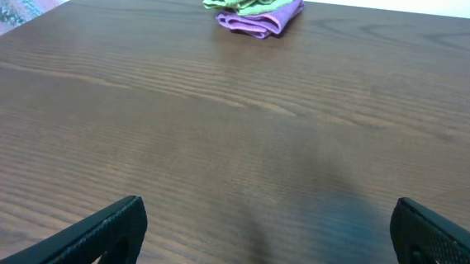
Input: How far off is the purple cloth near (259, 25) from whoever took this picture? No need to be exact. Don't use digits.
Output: seventeen inches
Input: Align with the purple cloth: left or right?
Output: left
